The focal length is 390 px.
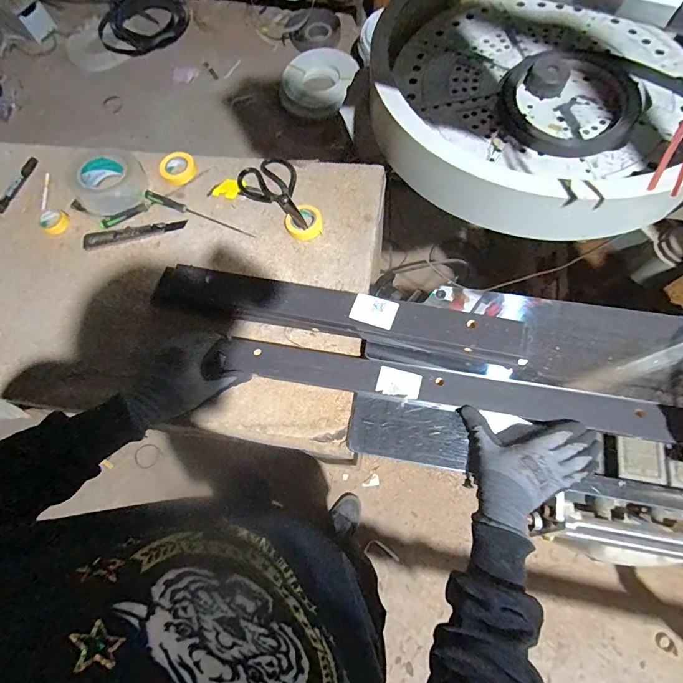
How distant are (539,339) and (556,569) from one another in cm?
115.9

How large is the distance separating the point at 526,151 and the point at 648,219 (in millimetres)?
229

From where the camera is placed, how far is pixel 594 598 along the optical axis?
4.235 ft

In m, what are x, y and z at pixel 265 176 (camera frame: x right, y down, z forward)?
(-0.142, -0.309, 0.720)

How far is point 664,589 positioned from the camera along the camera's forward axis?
135.2 centimetres

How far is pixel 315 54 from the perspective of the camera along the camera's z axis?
6.210ft

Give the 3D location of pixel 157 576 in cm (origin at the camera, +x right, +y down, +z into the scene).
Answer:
(-12.6, 16.1, 26.5)

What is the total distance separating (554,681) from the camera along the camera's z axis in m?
1.25

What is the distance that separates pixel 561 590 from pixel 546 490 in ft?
3.84

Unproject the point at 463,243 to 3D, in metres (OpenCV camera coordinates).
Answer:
(0.529, -0.424, 1.668)

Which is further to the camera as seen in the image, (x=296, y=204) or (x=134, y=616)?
(x=296, y=204)

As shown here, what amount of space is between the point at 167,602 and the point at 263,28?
268.2 cm

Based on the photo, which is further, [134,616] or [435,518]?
[435,518]

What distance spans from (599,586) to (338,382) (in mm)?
1355

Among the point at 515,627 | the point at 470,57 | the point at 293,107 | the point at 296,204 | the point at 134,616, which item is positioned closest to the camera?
the point at 134,616

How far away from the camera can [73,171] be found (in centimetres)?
71.9

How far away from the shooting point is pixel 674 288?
36.33 inches

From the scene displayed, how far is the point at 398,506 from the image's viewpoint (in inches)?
55.90

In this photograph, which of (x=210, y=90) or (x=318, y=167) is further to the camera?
(x=210, y=90)

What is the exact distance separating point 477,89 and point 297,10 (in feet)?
6.21

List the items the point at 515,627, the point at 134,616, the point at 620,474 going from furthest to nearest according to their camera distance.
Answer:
the point at 620,474 → the point at 515,627 → the point at 134,616

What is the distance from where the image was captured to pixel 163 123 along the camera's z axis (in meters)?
1.99

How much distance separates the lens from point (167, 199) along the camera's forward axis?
71.4cm
